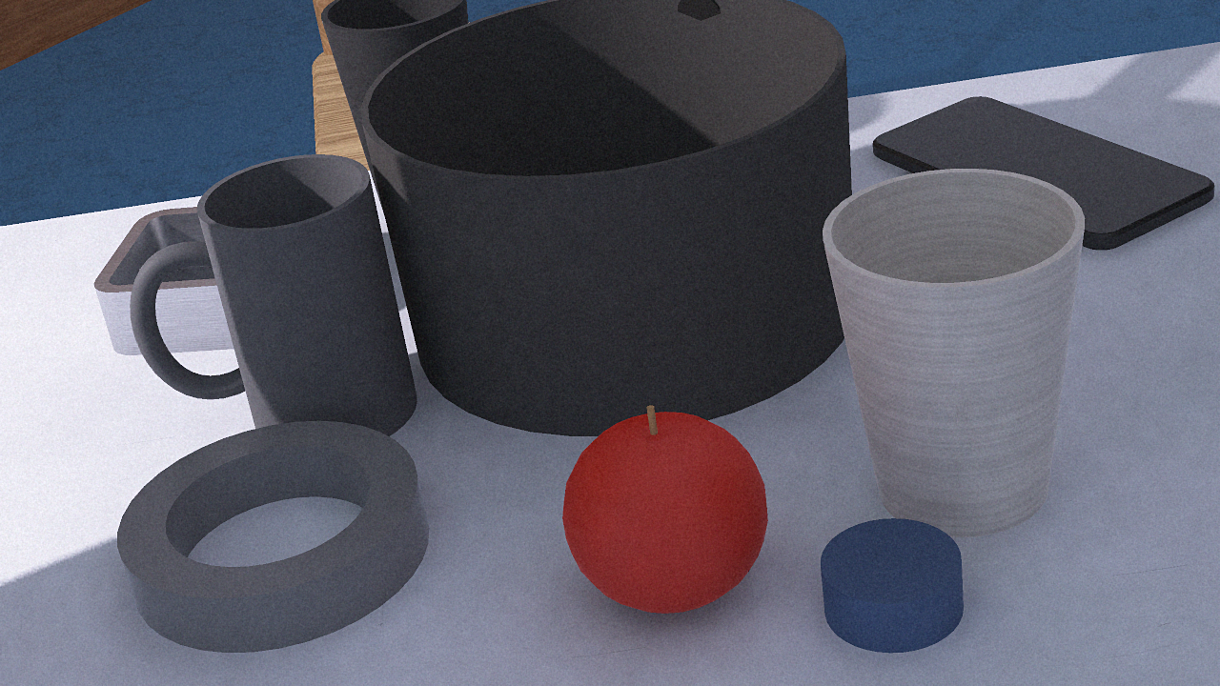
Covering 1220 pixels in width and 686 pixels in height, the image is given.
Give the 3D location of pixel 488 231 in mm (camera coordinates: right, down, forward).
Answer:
(-46, -42, 699)

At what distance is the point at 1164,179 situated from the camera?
2.776ft

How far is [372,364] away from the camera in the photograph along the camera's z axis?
2.426ft

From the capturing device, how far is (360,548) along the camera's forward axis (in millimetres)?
649

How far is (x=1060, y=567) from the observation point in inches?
24.73

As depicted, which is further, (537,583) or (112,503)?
(112,503)

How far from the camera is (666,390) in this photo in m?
0.725

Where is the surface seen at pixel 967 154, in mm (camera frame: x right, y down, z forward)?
(173, -91, 895)

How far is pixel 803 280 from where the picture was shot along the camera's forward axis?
2.407 feet

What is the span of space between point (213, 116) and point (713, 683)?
288.6cm

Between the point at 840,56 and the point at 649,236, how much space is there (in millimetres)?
120

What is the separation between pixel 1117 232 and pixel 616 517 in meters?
0.322

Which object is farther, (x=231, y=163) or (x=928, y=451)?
(x=231, y=163)

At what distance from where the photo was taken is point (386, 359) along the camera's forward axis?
746mm

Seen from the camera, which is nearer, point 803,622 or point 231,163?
point 803,622

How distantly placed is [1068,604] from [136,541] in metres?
0.329

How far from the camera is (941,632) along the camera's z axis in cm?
60.2
